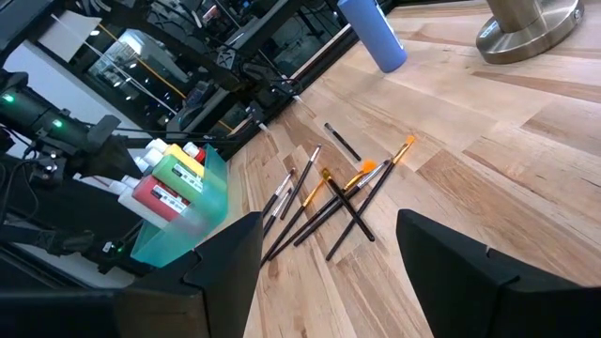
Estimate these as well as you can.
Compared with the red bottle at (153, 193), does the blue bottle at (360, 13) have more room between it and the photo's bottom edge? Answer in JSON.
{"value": "yes"}
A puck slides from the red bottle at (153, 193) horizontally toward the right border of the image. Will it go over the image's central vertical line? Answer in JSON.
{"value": "yes"}
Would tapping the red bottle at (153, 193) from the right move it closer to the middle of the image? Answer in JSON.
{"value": "no"}
